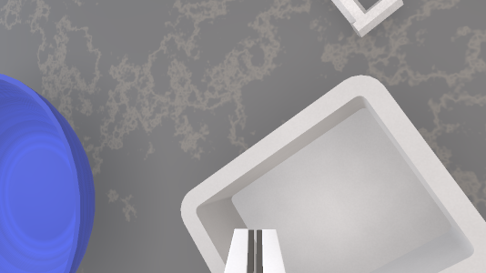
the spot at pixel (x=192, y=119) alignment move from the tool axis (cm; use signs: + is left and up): (3.6, 2.3)
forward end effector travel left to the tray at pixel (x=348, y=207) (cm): 3.4
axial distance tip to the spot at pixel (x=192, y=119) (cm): 8.1
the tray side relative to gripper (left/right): right
